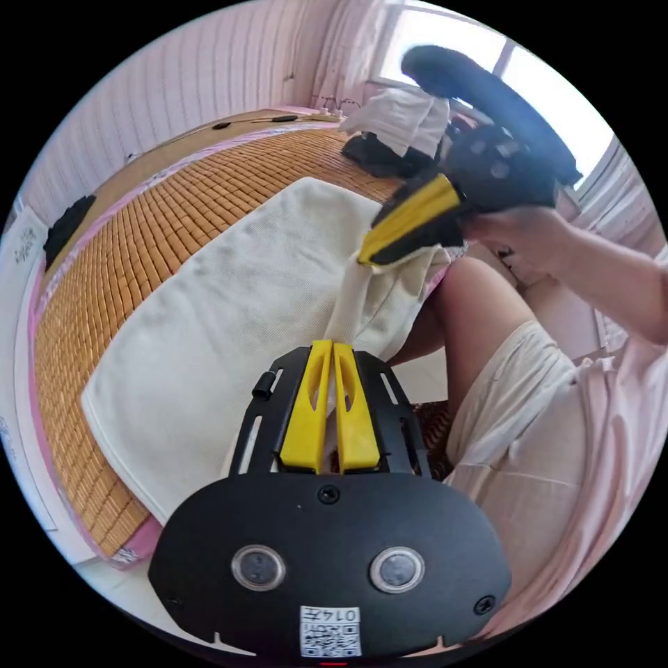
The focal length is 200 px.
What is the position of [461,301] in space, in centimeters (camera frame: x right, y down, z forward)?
(28.3, -9.1, 39.0)

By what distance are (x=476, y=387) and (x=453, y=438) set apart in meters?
0.108

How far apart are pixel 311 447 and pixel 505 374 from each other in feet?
1.124

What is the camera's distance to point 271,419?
7.2cm

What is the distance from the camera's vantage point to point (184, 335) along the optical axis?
22.4cm

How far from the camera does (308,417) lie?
75mm

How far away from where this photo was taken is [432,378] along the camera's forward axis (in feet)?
3.387

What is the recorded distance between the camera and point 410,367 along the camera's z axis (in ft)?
3.385

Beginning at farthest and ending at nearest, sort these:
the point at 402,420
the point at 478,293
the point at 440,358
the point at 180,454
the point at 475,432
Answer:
the point at 440,358
the point at 478,293
the point at 475,432
the point at 180,454
the point at 402,420

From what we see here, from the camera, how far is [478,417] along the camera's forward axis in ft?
0.876

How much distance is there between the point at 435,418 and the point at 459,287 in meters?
0.335

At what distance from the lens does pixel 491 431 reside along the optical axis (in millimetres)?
224

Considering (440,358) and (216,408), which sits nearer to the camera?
(216,408)

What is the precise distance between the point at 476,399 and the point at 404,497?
330 millimetres

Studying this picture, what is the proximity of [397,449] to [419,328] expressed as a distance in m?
0.582

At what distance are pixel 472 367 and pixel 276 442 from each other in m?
0.378

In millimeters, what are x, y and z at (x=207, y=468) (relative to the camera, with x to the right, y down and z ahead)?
(-171, 166, 188)

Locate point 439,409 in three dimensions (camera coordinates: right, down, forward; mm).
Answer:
(277, 186, 475)

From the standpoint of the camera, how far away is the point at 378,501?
44mm

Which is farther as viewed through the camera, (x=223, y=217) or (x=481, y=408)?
(x=223, y=217)

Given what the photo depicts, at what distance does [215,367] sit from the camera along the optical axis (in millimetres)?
224

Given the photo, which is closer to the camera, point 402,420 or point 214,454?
point 402,420

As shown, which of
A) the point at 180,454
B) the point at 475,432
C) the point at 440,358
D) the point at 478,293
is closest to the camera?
the point at 180,454
